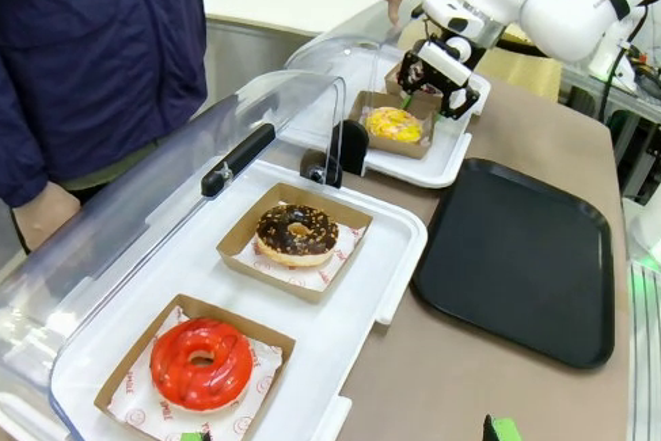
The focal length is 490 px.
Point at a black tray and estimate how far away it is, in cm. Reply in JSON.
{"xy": [517, 259], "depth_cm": 60.3}
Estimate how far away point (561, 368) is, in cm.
49.0
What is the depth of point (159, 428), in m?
0.41
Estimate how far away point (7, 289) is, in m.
0.29
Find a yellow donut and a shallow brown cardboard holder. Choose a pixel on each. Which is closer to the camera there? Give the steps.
Yellow donut: at (390, 124), depth ≈ 72.6 cm
Shallow brown cardboard holder: at (278, 193), depth ≈ 60.1 cm
Comparison: 60.1 < 72.6
Closer: shallow brown cardboard holder
